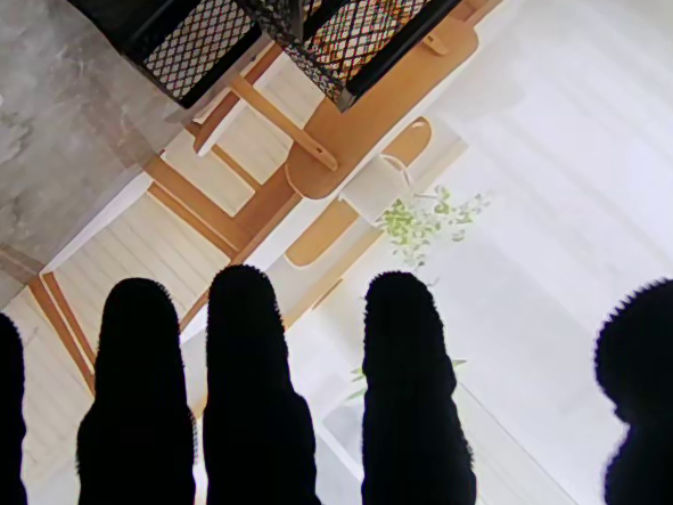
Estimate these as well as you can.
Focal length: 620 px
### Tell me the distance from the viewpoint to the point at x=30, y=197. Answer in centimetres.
Close to 34.5 centimetres.

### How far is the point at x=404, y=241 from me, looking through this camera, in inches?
Its depth is about 18.2 inches.

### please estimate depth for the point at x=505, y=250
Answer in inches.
I'd estimate 17.8 inches.

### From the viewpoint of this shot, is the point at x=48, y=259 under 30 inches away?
Yes

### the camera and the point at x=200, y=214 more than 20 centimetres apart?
Yes

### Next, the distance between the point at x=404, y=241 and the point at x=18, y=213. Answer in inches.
It's about 10.3 inches.

